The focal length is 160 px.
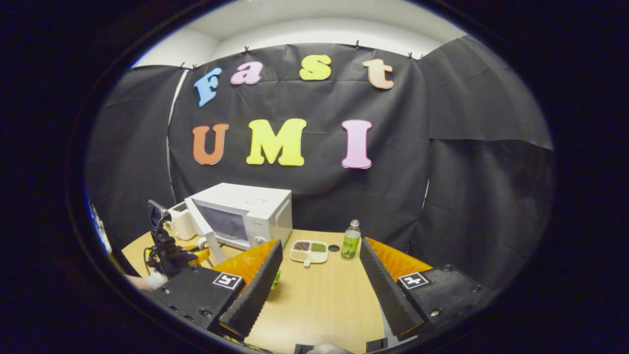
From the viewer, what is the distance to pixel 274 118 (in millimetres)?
846

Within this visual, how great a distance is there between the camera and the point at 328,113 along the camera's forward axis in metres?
0.815

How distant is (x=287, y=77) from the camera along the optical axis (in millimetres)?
776

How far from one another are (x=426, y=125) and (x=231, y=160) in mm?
1222

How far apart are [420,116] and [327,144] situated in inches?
23.52

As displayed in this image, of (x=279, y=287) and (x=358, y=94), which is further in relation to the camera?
(x=358, y=94)

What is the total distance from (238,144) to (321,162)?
0.535 m

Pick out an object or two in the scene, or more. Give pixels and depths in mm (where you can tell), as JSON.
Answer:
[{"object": "microwave", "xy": [250, 211], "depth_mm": 504}, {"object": "open door", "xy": [205, 233]}]

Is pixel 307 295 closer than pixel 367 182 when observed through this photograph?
Yes

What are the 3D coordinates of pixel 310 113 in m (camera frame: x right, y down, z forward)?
(-0.029, -0.432, 0.830)

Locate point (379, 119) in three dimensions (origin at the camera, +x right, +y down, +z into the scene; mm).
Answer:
(343, -375, 744)

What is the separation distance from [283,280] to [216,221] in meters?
0.473

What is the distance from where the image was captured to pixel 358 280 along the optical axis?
0.458 m

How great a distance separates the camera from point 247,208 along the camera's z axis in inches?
20.54

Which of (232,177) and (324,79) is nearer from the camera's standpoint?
(324,79)

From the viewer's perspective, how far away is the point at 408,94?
0.680 meters

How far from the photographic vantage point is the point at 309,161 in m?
0.884

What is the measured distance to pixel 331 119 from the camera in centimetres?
81.8
